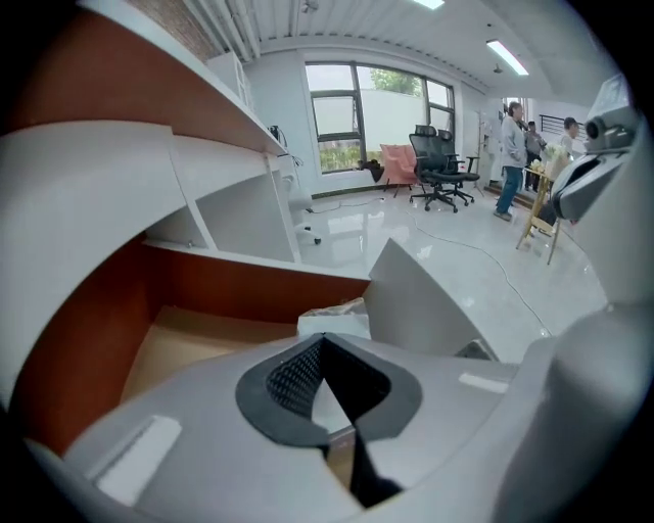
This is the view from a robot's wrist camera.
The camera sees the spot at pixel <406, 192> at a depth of 2.52 m.
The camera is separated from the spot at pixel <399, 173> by 2.10 m.
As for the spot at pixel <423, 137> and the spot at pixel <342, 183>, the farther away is the spot at pixel <342, 183>.
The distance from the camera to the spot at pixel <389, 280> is 0.16 m.
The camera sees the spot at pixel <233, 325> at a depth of 0.19 m.
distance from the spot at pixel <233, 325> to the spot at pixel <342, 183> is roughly 2.97 m
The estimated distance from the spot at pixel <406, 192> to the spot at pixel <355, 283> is 3.05 m.
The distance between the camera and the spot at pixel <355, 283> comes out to 0.19 m.
